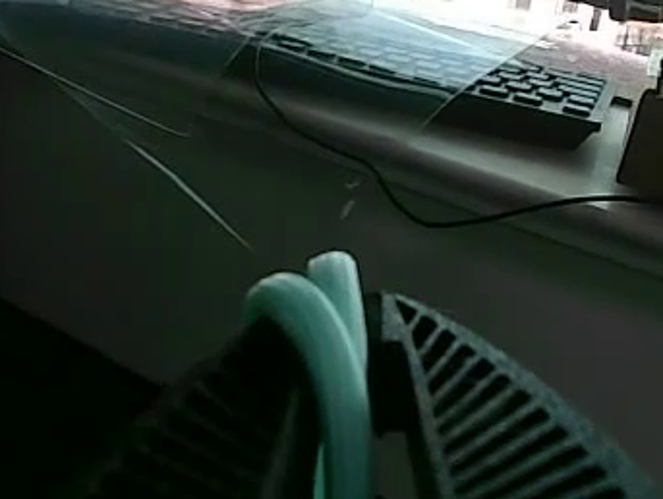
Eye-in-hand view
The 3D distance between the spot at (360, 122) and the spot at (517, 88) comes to 0.10 meters.
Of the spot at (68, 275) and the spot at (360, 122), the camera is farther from the spot at (68, 275).
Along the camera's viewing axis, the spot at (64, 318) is 0.80 meters out.
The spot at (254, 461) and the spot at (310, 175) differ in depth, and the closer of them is the spot at (254, 461).
